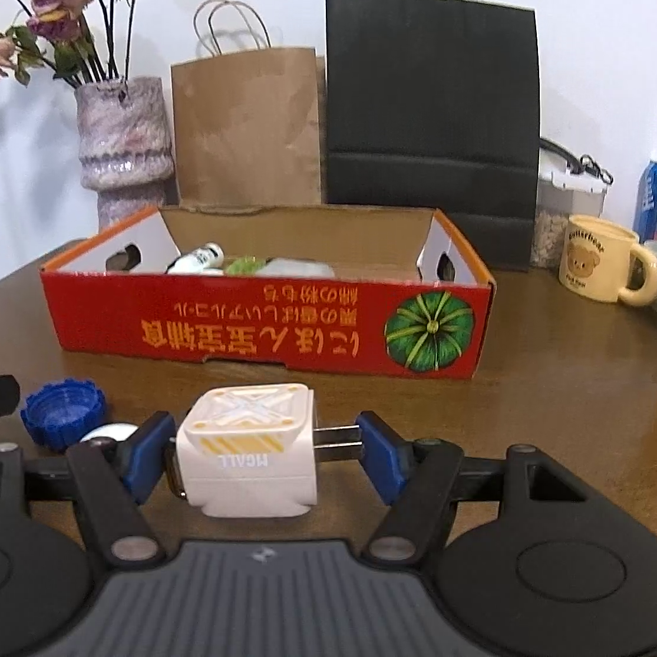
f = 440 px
- How far does the box at pixel (264, 327) sit from the blue cap at pixel (65, 410)?
[A] 0.220 m
[B] 0.140 m
- B
- Give me the range from the camera to the white cube charger.
[A] 0.235 m
[B] 0.116 m
- B
- What depth would a depth sensor at the camera report for the blue cap?
[A] 0.072 m
[B] 0.132 m
[C] 0.449 m
[D] 0.244 m
- D
